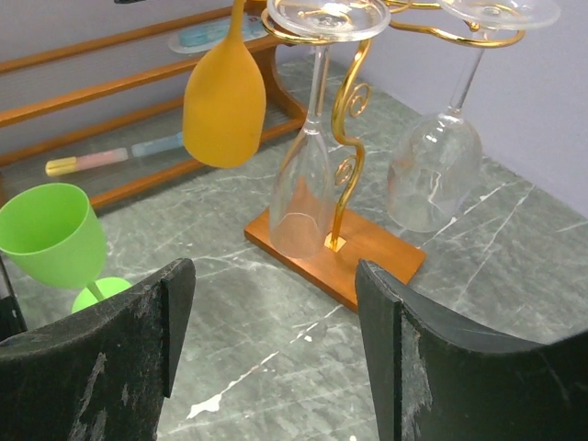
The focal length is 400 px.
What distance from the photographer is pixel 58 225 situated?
1.300 feet

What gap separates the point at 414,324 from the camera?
3.25 inches

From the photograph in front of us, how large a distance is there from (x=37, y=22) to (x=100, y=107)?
153mm

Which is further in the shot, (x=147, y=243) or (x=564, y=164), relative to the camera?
(x=564, y=164)

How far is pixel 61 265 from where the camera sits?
0.351 metres

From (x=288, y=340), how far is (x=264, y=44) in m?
0.421

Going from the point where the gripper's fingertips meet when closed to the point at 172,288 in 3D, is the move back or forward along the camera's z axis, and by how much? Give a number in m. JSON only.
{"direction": "back", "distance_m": 0.028}

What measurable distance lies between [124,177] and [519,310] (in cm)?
57.9

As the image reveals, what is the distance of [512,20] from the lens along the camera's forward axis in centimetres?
21.5

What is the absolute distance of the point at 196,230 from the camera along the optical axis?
558 millimetres

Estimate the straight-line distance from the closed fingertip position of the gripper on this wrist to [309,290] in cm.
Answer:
35.8

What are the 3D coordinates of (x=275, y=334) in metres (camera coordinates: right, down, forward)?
(-0.022, 0.132, 0.460)

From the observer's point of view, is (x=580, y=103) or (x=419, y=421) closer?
(x=419, y=421)

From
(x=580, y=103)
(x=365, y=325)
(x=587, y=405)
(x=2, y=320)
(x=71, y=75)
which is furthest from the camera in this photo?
(x=71, y=75)

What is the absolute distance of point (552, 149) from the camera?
1.941 feet

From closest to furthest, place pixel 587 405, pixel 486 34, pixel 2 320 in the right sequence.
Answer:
pixel 587 405 < pixel 486 34 < pixel 2 320

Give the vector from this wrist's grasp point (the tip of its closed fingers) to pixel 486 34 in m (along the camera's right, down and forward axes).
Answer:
(0.116, -0.123, 0.074)

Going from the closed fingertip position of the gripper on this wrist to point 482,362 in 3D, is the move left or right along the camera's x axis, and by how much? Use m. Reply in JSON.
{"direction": "right", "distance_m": 0.032}

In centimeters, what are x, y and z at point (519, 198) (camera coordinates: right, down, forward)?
(34.6, -3.3, 61.1)

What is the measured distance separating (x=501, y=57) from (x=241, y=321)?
534 millimetres

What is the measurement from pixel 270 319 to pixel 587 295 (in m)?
0.402

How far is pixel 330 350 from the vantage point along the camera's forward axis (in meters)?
0.450

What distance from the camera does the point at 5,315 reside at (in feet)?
1.504

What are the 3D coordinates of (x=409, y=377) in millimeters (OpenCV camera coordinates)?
(24, 33, 84)

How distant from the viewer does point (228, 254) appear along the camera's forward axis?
1.747ft

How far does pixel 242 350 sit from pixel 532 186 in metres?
0.512

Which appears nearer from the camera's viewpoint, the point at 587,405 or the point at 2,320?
the point at 587,405
